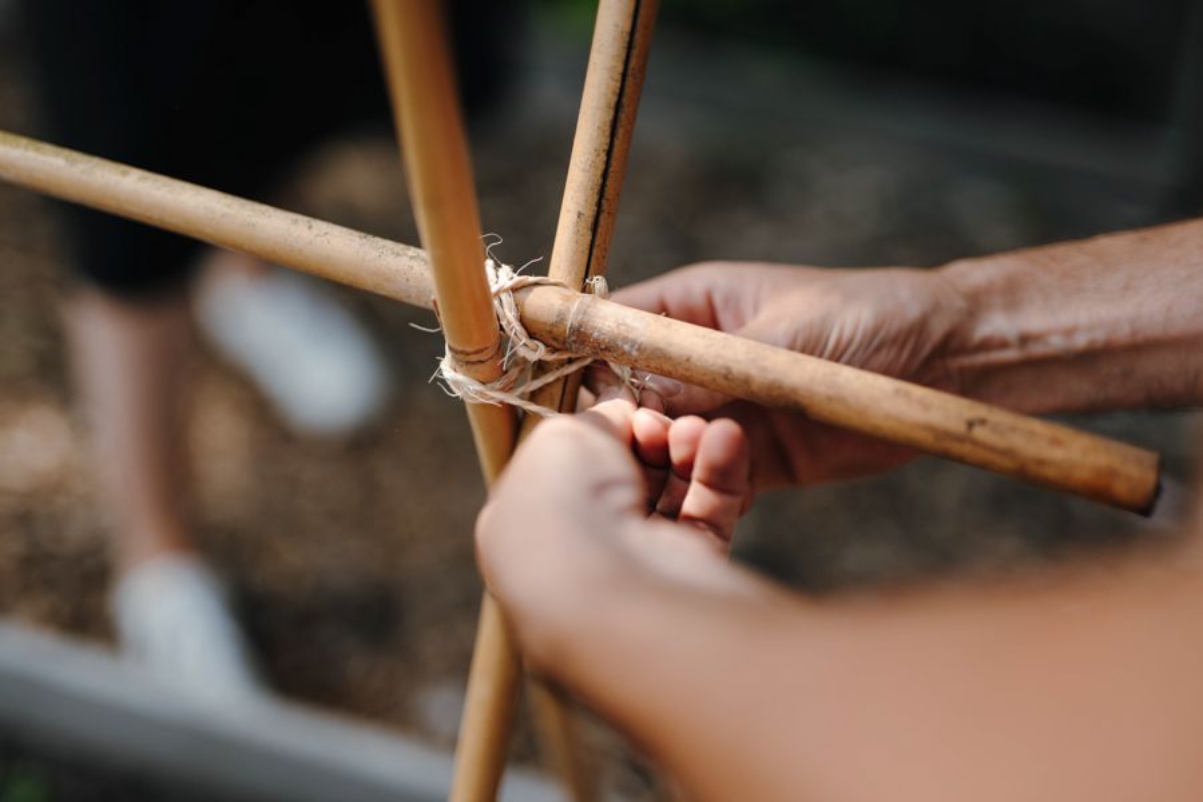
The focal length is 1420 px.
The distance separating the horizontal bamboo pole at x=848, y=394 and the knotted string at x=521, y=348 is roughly 4.7 inches.
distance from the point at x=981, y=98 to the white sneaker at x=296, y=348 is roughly 29.7 inches
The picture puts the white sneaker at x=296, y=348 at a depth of 47.4 inches.
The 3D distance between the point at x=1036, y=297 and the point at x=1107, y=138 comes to 33.9 inches.
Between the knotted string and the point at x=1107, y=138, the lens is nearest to the knotted string.
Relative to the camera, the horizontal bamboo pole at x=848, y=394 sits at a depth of 18.9 inches.
